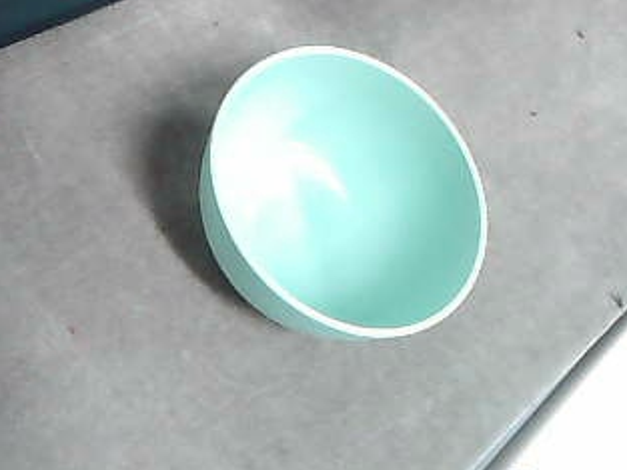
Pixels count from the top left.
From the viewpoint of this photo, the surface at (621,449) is 44 cm away.
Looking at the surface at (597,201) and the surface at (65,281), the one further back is the surface at (597,201).
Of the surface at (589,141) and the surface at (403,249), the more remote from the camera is the surface at (589,141).
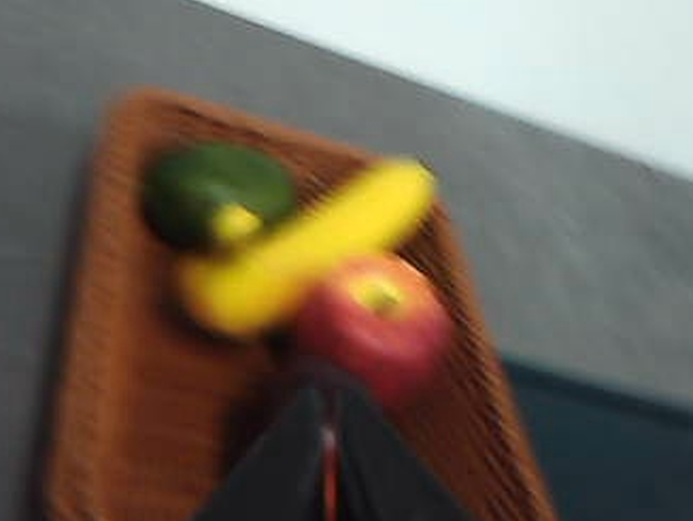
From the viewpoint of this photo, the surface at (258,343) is 47 cm away.
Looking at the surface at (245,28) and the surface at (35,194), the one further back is the surface at (245,28).
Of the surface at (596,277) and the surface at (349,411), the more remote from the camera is the surface at (596,277).
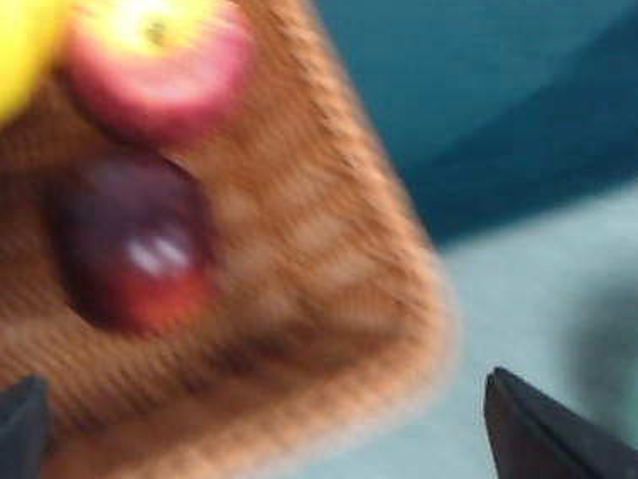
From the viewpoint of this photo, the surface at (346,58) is 38 cm away.
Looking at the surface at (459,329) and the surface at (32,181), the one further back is the surface at (459,329).
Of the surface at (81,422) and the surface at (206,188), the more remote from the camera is the surface at (206,188).
